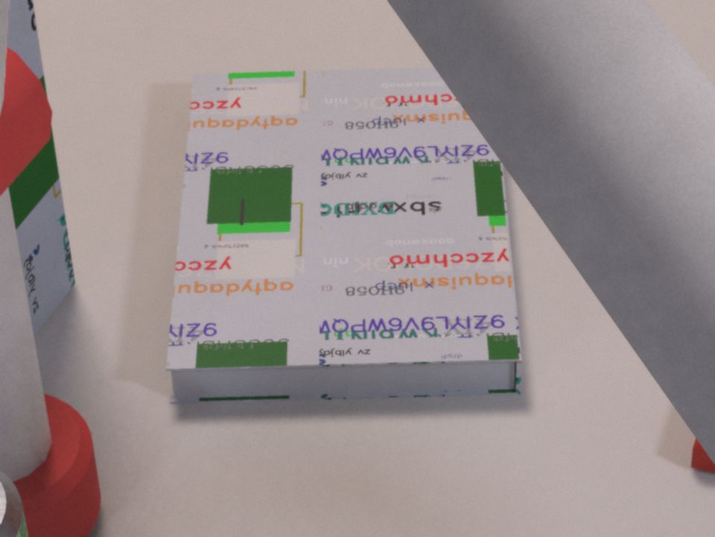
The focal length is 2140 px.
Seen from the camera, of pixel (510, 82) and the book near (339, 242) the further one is the book near (339, 242).
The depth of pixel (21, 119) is 669 millimeters.
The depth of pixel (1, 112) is 661 millimeters.
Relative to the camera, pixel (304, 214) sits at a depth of 880 millimeters.
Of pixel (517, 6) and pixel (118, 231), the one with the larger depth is pixel (118, 231).
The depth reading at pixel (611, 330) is 846 millimeters.
